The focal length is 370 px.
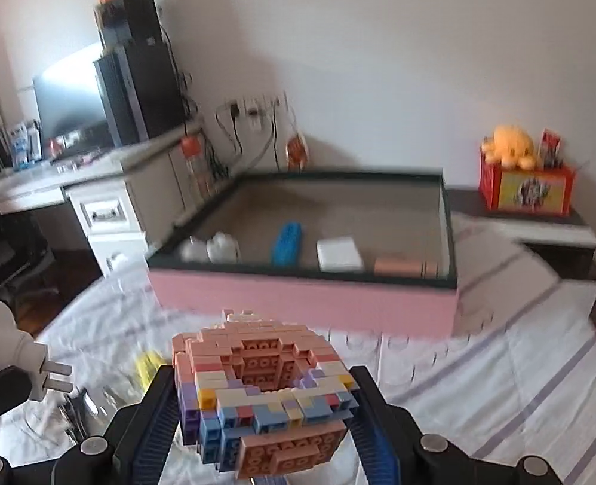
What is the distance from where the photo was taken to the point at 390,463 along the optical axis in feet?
0.230

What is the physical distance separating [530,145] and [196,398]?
4.155 feet

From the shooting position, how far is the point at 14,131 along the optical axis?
1682 millimetres

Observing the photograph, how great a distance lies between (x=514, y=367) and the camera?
23.0cm

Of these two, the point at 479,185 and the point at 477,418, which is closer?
the point at 477,418

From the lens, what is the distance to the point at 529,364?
0.228 m

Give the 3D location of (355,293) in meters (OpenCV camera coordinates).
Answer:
(0.044, 0.038, 0.276)

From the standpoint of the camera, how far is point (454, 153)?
126.9cm

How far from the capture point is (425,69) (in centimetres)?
115.1

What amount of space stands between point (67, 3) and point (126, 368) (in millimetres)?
1906

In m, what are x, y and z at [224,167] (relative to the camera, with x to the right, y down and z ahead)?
(-0.303, -0.322, 1.518)

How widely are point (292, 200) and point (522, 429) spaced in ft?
1.320

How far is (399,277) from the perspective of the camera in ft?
0.858

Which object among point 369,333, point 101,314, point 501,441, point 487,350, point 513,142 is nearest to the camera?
point 501,441

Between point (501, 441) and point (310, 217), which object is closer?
point (501, 441)

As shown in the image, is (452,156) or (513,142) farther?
(452,156)

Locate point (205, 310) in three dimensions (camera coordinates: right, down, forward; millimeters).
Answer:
(-87, 64, 335)

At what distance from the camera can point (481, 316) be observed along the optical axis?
11.22 inches

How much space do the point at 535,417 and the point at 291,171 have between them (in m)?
0.408

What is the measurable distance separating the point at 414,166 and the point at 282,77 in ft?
1.951

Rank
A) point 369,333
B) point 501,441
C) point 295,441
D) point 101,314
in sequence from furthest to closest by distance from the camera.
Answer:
point 101,314 → point 369,333 → point 501,441 → point 295,441

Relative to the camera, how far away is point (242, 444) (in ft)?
0.241

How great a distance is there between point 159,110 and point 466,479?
54.89 inches
